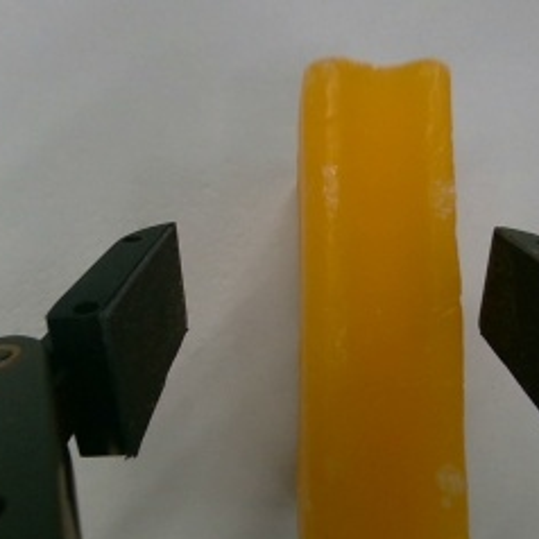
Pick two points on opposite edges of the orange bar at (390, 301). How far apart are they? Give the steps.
Real size ≈ 2.8 cm
Endpoints: (302, 301), (458, 301)
Apparent size = 458 - 302 = 156 px
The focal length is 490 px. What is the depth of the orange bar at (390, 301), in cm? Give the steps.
Distance from the camera = focal length × real size / apparent size = 490 × 2.8 / 156 = 8.8 cm
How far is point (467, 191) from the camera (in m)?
0.16
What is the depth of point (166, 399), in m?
0.15
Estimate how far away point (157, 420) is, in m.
0.15
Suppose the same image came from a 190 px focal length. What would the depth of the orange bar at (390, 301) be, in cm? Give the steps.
Distance from the camera = focal length × real size / apparent size = 190 × 2.8 / 156 = 3.4 cm
